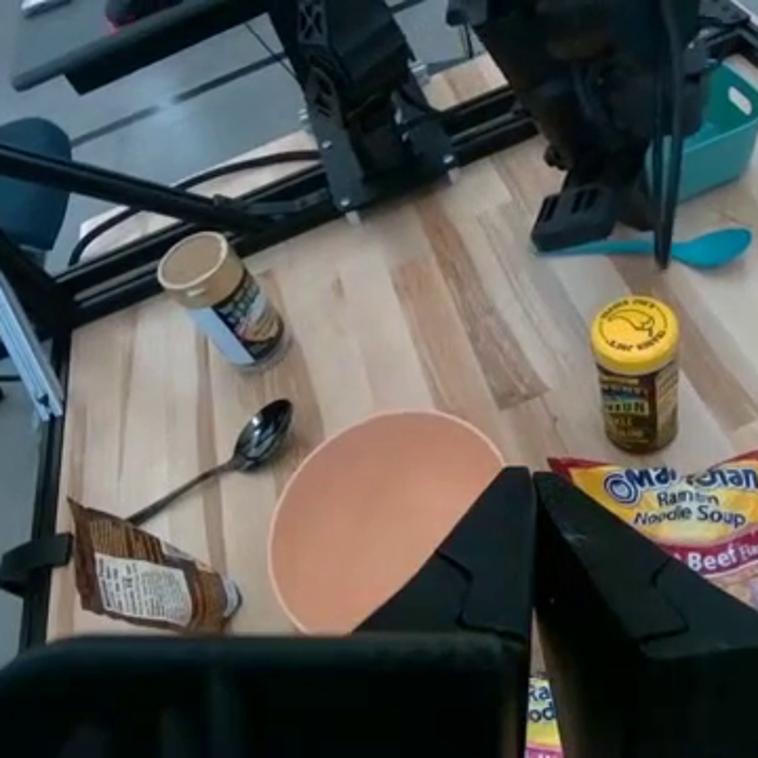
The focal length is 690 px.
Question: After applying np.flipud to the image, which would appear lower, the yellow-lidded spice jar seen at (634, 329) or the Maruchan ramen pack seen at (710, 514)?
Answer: the yellow-lidded spice jar

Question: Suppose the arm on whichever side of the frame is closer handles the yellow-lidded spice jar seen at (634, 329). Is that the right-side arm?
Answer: yes

